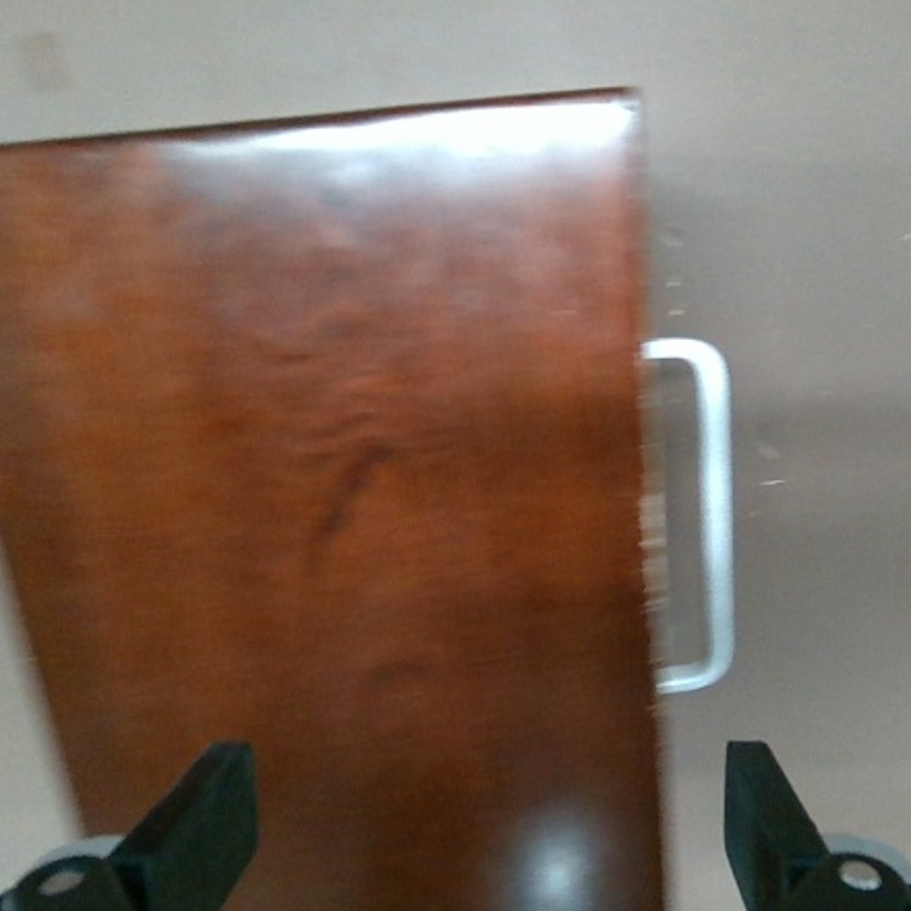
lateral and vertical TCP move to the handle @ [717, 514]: 124 mm right, 3 mm up.
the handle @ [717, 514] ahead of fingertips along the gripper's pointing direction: 356 mm.
